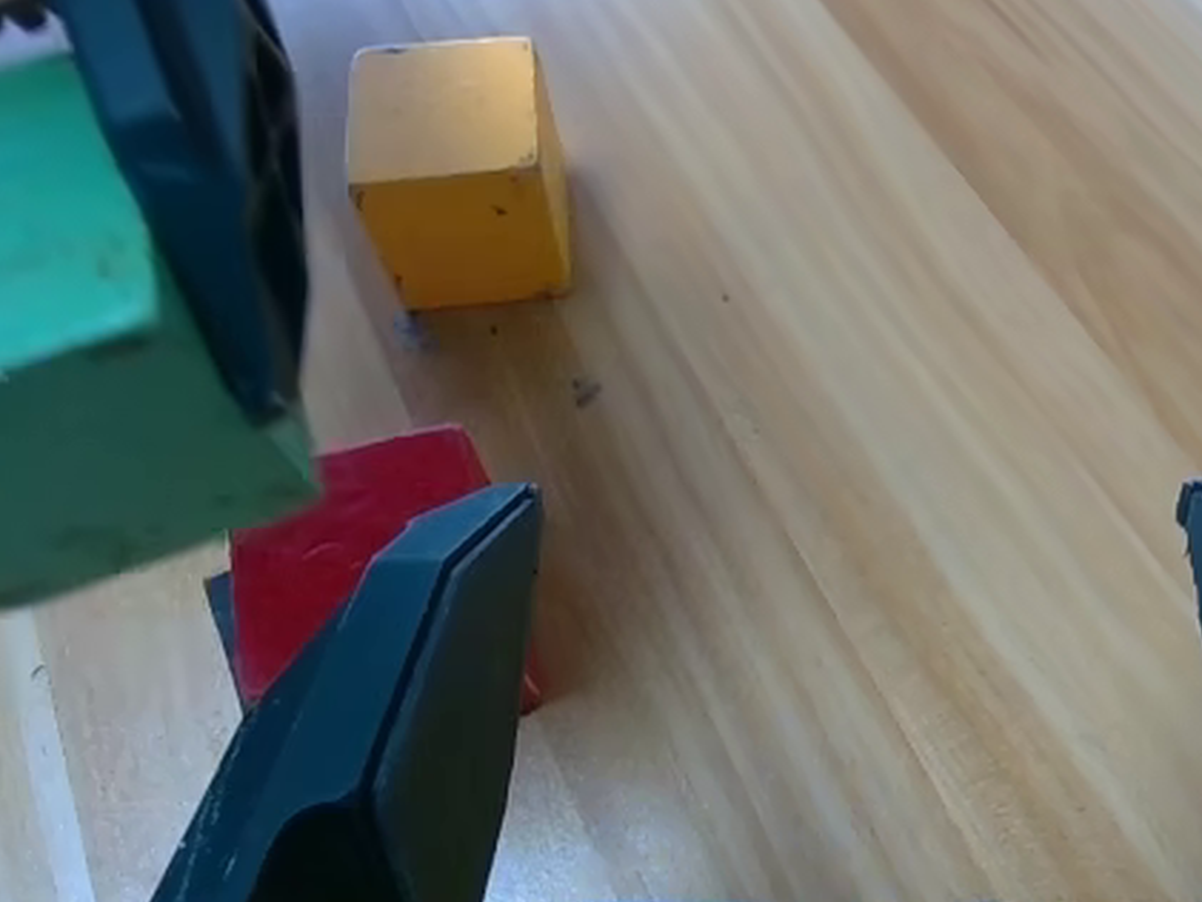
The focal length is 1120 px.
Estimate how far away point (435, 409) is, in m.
0.24
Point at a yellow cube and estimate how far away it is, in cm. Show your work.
Pixel: (461, 184)
Endpoints: (443, 40), (471, 304)
Span in the image = sqrt((471 - 443)^2 + (304 - 40)^2) = 265 px
Real span: about 5.6 cm
Depth = focal length * real span / span in the image = 1120 * 5.6 / 265 = 23.7 cm
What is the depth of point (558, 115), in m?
0.28
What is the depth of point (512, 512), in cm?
11.8
